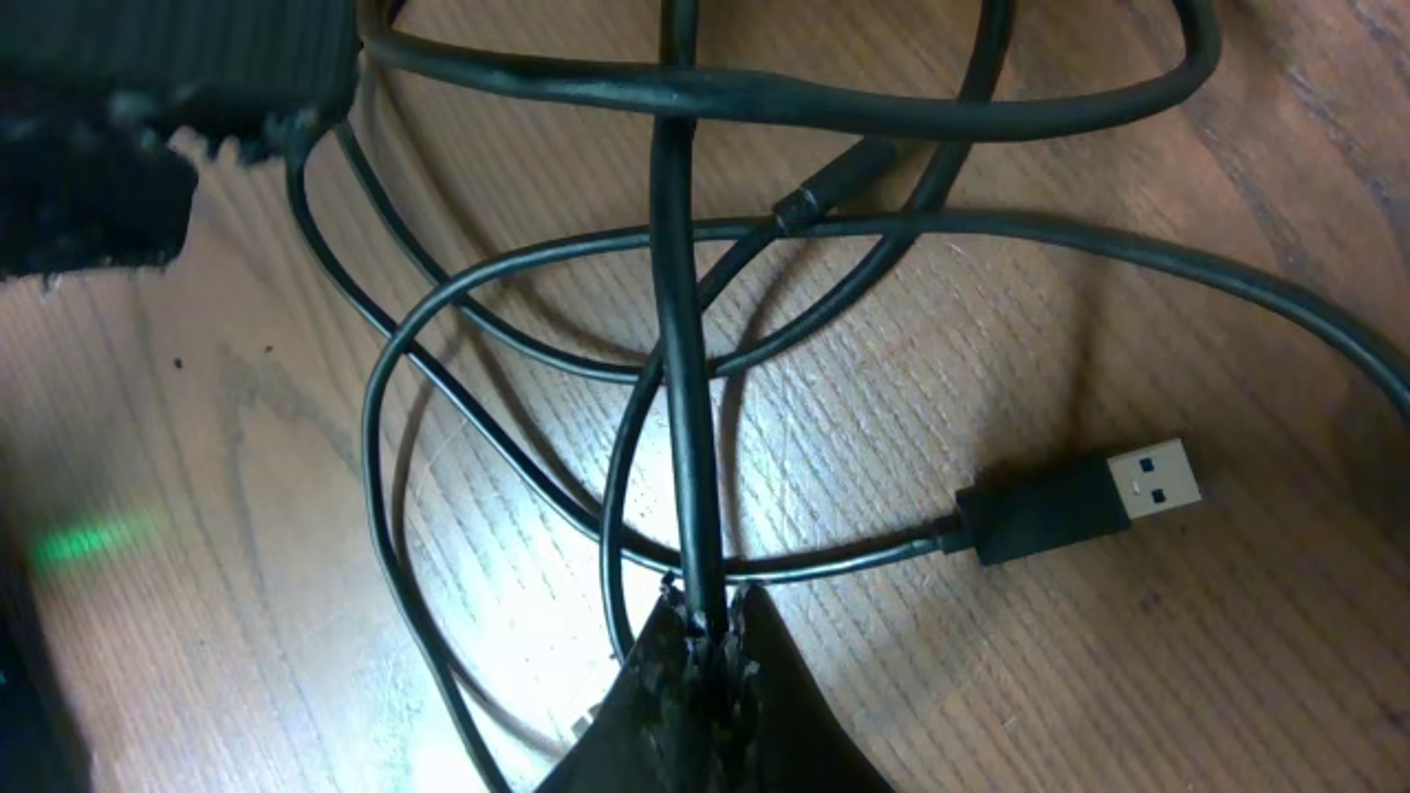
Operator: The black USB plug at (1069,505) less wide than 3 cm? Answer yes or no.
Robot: Yes
